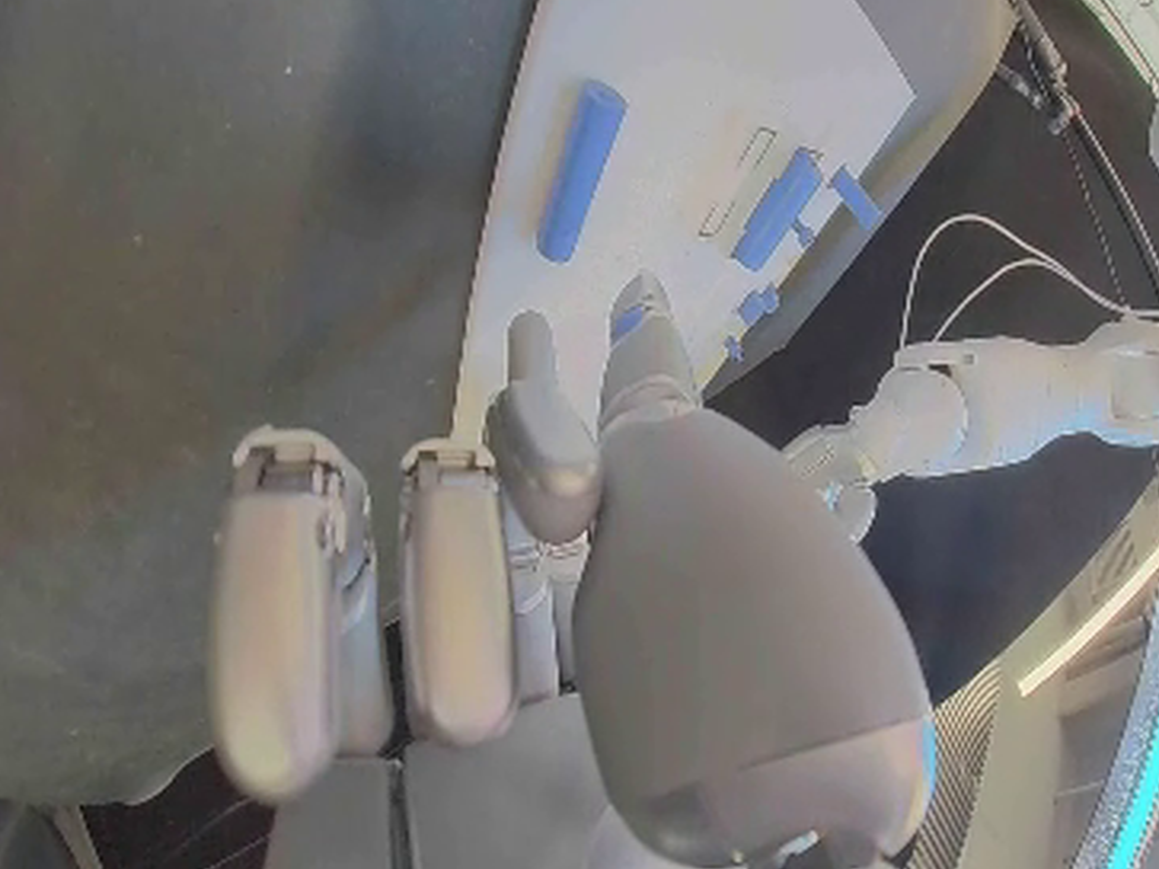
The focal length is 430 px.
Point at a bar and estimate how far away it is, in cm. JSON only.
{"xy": [579, 167], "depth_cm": 12.0}
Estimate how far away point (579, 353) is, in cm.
24.6
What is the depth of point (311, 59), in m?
0.061
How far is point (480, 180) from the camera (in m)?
0.120
